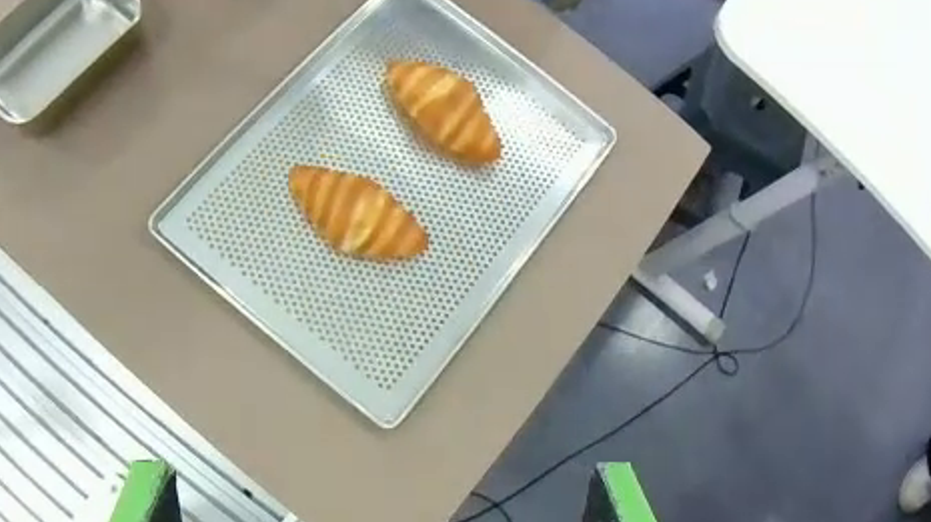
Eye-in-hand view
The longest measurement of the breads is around 4.9 in.
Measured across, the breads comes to 3.0 in.
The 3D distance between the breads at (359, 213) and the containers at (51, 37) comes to 15.8 in.
